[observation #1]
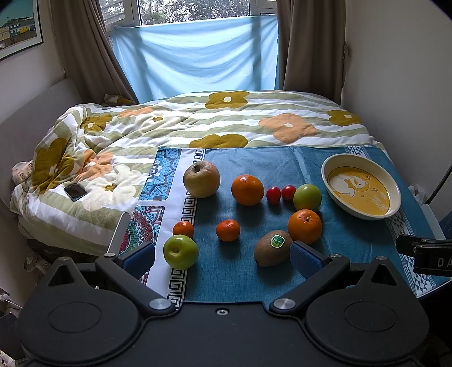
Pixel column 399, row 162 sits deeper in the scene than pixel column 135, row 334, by 31.8 inches.
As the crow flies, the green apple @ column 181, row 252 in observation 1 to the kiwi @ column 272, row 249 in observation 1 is 5.2 inches.
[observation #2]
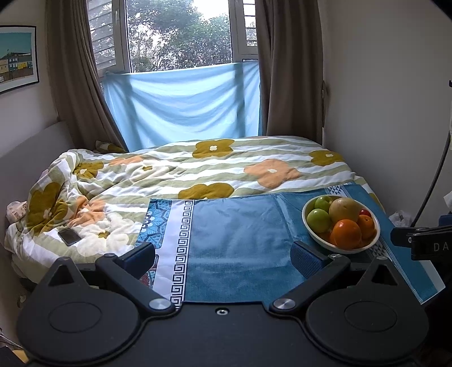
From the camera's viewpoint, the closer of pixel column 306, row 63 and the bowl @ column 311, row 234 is the bowl @ column 311, row 234.
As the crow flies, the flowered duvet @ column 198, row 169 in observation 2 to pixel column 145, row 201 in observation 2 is 14.3 inches.
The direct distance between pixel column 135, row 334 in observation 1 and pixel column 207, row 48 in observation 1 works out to 69.7 inches.
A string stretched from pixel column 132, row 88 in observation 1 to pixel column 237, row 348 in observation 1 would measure 76.7 inches.
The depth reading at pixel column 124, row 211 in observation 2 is 36.1 inches.
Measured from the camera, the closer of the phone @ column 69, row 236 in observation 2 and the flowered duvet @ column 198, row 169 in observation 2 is the phone.
